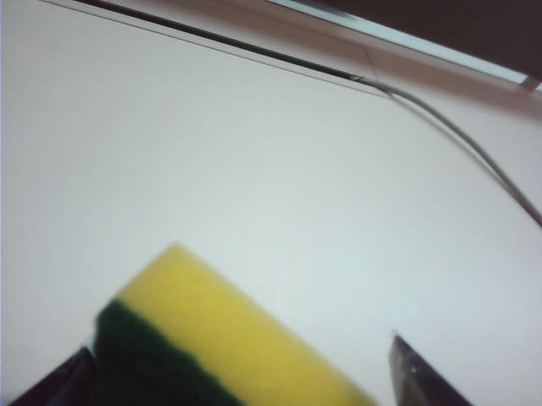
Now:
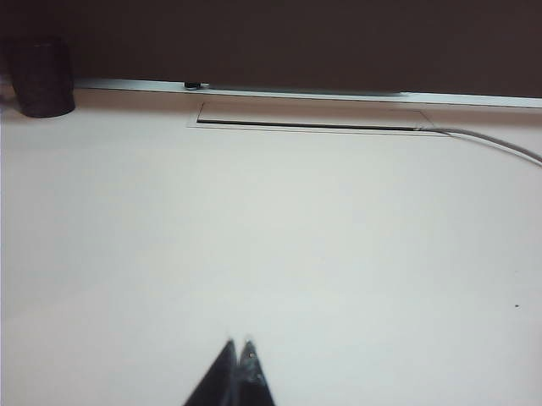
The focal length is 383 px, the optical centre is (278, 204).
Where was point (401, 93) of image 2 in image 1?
[349, 16]
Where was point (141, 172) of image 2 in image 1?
out of view
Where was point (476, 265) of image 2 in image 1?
[380, 352]
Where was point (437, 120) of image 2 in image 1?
[382, 69]
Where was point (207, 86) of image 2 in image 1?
out of view
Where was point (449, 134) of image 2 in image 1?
[391, 95]
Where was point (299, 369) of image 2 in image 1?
out of view
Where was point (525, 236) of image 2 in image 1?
[451, 295]
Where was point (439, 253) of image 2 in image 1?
[335, 324]
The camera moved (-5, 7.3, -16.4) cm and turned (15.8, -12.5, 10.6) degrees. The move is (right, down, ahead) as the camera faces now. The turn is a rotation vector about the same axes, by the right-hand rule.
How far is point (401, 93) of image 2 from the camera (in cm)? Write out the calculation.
In image 1: (349, 16)
Lens distortion: small
Without the rotation = (349, 16) rotated by (-15.8, 12.5, -10.6) degrees = (403, 111)
Parallax in y = 111 - 93 = 18 px
Pixels from centre = 111 - 204 = -93 px
Depth = (focal length * move down - pixels from centre * move ahead) / parallax = (383 * 7.3 - (-93) * (-16.4)) / 18 = (2795.9 - 1525.2) / 18 = 1270.7 / 18 = 70.6 cm
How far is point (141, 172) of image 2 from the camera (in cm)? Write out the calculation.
In image 1: out of view, so can't triangulate
Depth by eye ≈ 44.9 cm
